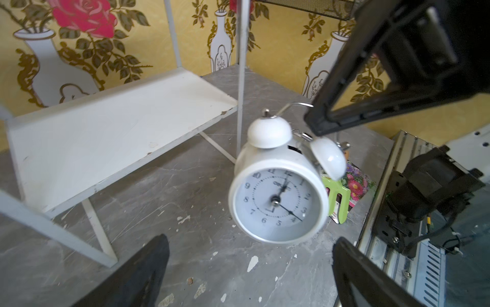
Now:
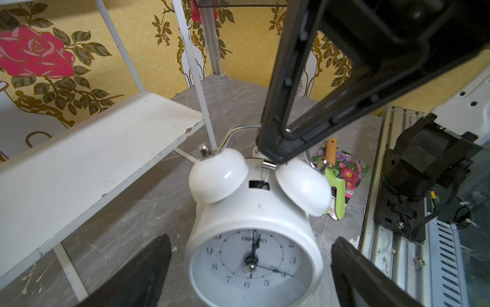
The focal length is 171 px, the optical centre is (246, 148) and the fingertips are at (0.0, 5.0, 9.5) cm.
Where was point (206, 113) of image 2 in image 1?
[240, 100]
